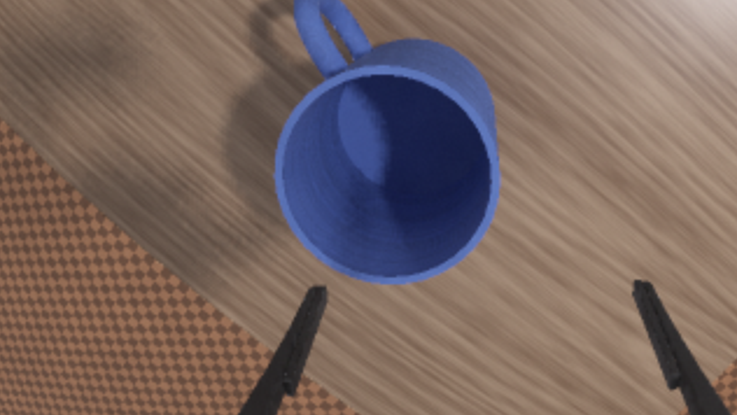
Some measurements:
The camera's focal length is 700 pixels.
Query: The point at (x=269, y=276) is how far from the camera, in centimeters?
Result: 38.3
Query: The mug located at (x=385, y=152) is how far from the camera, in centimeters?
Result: 34.5
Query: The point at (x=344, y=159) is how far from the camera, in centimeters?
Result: 34.0
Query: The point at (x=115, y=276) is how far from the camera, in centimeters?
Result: 136.3
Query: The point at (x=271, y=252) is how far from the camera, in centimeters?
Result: 37.8
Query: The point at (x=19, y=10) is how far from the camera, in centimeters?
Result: 35.8
